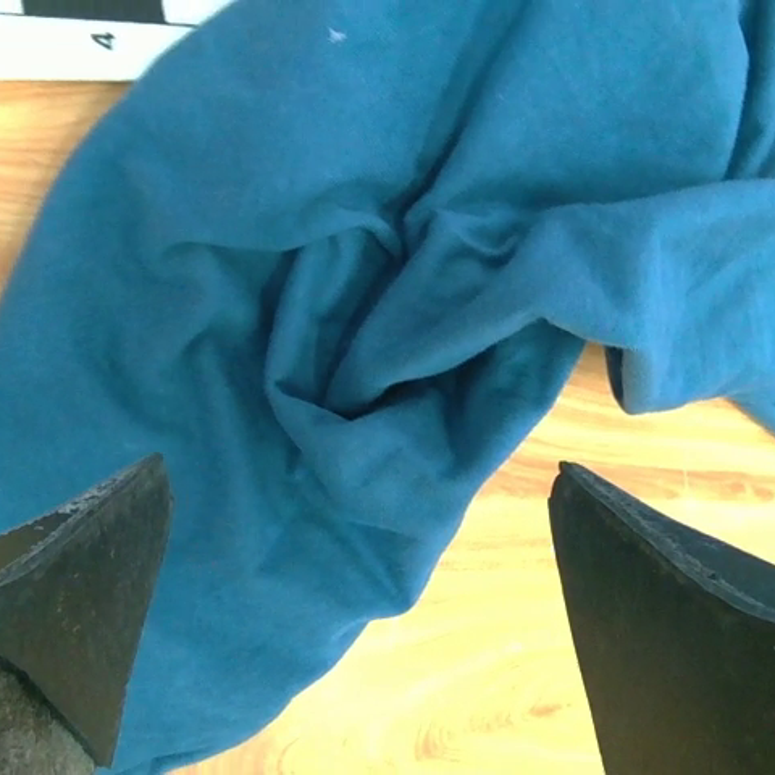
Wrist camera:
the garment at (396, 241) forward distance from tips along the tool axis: 8.3 cm
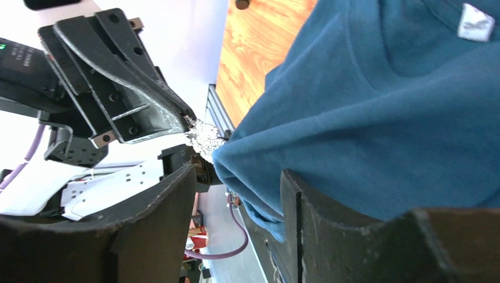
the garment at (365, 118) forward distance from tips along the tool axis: 1.5 cm
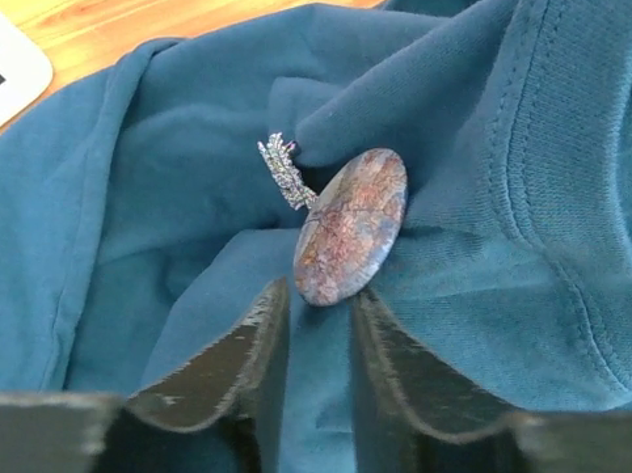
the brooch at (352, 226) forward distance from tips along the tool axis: 0.8 cm
